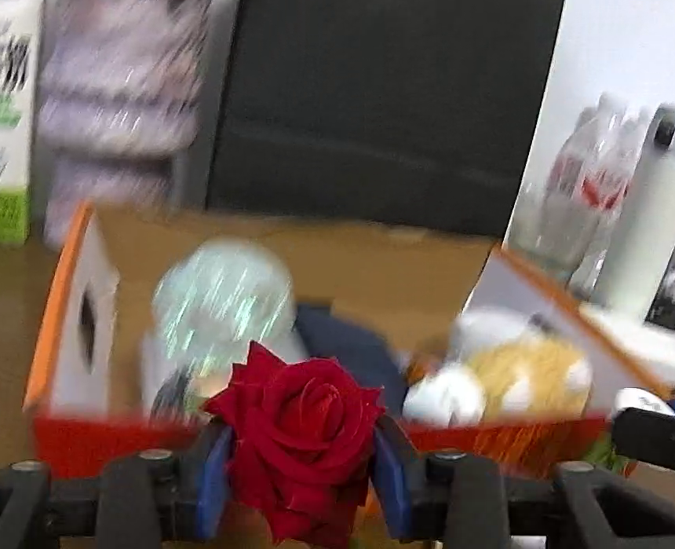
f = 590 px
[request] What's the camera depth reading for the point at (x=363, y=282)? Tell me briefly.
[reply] Roughly 18.2 inches.
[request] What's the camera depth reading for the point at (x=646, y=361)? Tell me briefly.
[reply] Roughly 18.2 inches.
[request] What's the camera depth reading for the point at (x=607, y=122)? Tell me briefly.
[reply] Roughly 22.5 inches.
